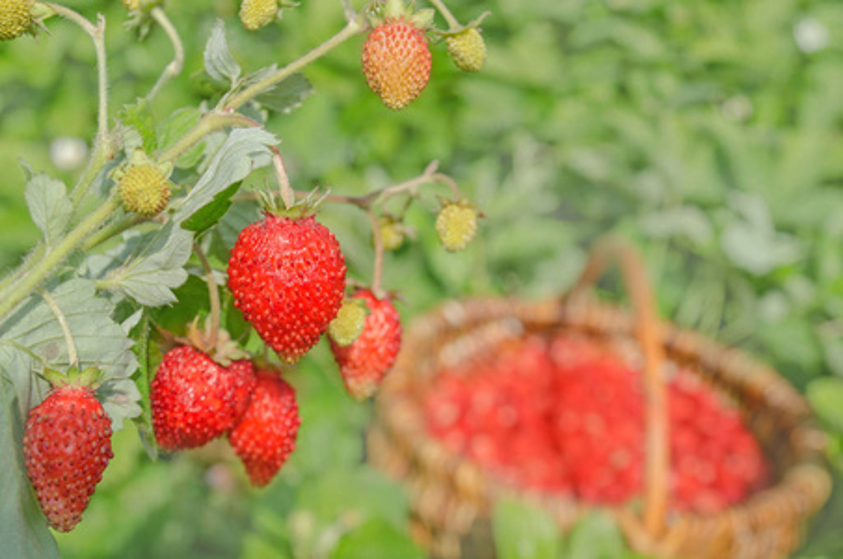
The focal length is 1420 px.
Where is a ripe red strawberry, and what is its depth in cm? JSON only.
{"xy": [67, 451], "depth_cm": 21.7}
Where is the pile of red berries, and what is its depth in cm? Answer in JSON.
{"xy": [590, 427], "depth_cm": 56.4}
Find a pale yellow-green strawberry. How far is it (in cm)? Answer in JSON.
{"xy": [144, 189], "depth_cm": 21.6}
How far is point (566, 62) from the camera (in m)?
0.573
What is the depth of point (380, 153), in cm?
51.0
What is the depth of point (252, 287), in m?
0.226
